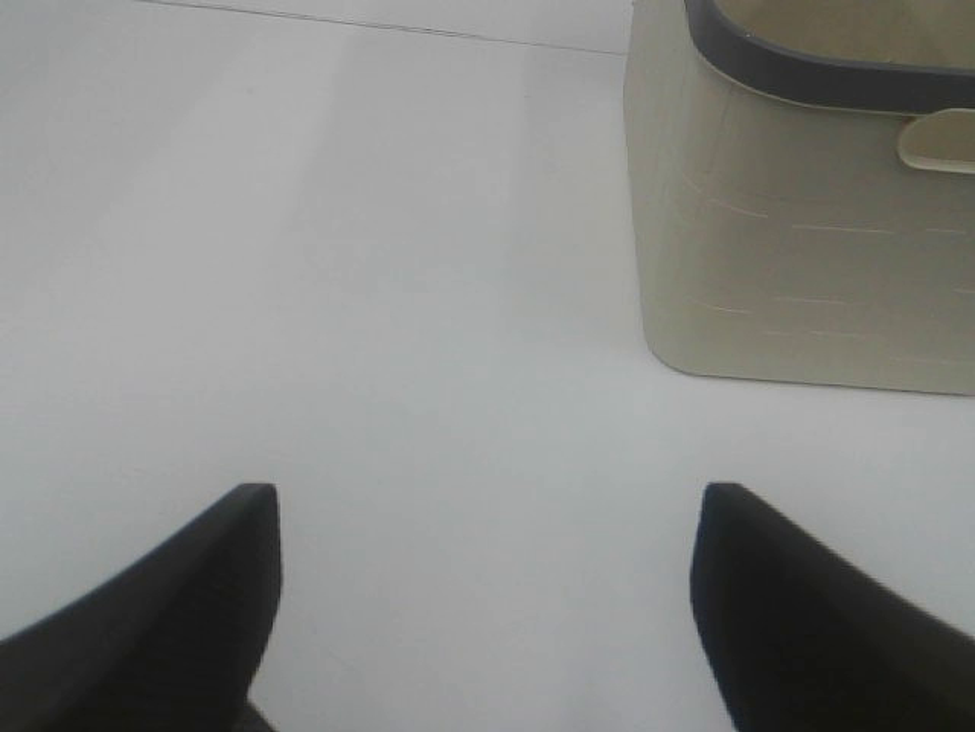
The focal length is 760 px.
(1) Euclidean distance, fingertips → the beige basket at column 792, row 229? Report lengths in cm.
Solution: My estimate: 26.6cm.
